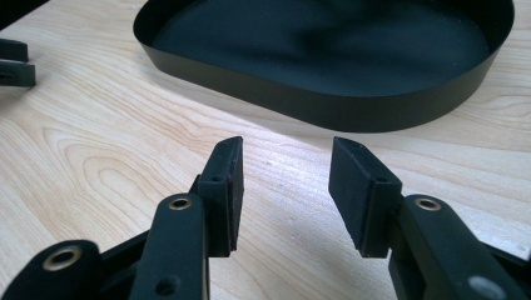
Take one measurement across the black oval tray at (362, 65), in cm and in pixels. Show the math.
Real span ~ 23.5 cm
Edge pixels: (155, 66), (490, 66)
Span in the image = 490 - 155 = 335 px
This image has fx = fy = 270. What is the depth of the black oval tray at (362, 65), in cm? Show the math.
Distance = focal length * real span / span in the image = 270 * 23.5 / 335 = 18.9 cm
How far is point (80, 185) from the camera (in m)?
0.19
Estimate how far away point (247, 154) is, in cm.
17.0
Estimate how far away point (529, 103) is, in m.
0.15
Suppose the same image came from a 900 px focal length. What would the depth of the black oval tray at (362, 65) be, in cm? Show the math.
Distance = focal length * real span / span in the image = 900 * 23.5 / 335 = 63.1 cm
